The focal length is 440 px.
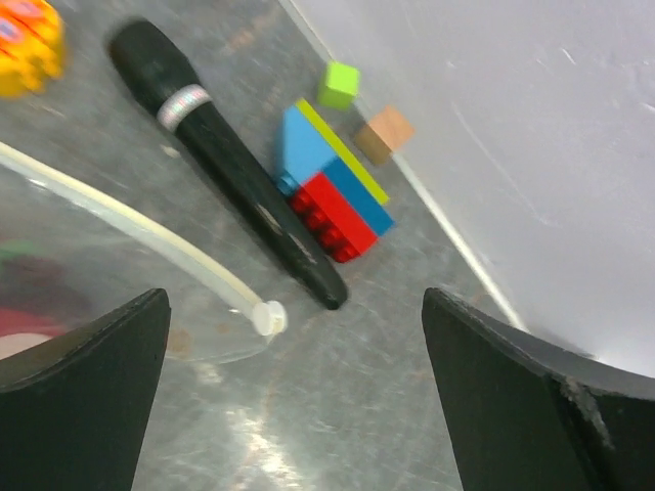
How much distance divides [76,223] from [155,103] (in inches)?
3.68

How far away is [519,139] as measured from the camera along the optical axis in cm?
31.5

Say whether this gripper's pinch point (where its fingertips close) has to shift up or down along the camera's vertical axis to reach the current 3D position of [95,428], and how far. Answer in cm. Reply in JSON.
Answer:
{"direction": "down", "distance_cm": 2.2}

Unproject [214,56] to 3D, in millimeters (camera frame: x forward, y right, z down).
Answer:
(336, -87, -146)

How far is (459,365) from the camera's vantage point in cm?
11.8

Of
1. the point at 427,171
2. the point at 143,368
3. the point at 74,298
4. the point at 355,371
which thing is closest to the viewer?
the point at 143,368

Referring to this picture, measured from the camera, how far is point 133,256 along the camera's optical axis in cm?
28.3

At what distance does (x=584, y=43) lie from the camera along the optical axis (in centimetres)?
25.1

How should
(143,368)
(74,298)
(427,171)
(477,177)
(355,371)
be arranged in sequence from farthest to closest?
(427,171)
(477,177)
(355,371)
(74,298)
(143,368)

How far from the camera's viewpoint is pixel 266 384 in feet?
0.966

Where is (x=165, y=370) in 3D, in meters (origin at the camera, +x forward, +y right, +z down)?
(0.274, -0.103, 0.080)

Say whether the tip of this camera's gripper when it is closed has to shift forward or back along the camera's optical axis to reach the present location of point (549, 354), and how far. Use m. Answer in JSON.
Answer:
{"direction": "back", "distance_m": 0.057}

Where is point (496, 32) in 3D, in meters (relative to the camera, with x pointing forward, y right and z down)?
(0.282, 0.106, -0.133)

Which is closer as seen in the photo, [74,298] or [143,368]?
[143,368]

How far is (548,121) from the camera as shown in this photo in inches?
11.53

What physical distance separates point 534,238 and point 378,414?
0.589 ft

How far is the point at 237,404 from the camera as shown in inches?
11.22

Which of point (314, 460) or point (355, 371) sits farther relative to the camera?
point (355, 371)

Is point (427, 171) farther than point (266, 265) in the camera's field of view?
Yes

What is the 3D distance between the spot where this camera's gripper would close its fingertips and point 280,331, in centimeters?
16.3

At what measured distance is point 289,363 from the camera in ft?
0.993

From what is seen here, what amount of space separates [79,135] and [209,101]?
0.300ft

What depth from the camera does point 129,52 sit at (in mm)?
277

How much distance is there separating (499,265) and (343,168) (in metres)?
0.168

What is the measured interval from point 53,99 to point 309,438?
0.941ft

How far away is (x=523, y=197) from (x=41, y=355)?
1.080 feet

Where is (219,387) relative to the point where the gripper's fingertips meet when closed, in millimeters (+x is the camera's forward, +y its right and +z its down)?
(135, -60, 75)
